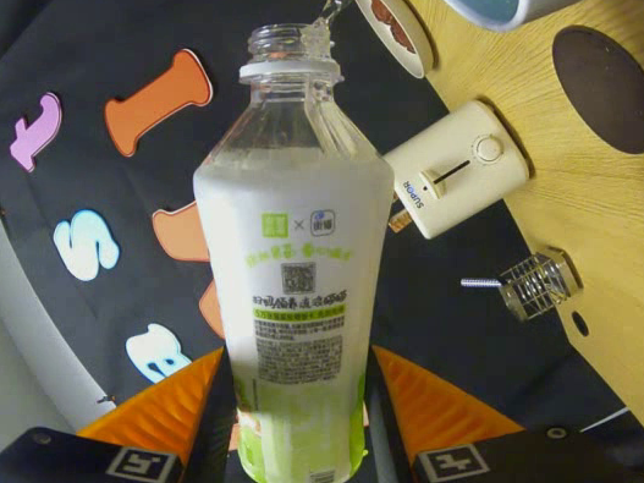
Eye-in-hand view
Depth reading at the point at [488, 360] in centimetres? Answer: 77
Quick one: depth of the point at [303, 163] in centimetres? Answer: 9
Which is more close to camera, the dark brown round coaster near [606, 89] or the white-and-green label near [297, 268]? Answer: white-and-green label
Determine the additional camera distance of the dial near [486, 149] over the point at [281, 62]. (Unit: centimetres) Answer: 25
What depth does the camera see the point at [179, 213] at in centimetres? Answer: 81
Guess how far the point at [537, 82] is from the lens. (Unit: centimetres) Answer: 22
Please report the distance between the lens and the point at [188, 157]. (Unit: centimetres) Answer: 78
Tell me how far into the scene the point at [182, 72] sits, measured from the camera. (Unit: centimetres) Answer: 73
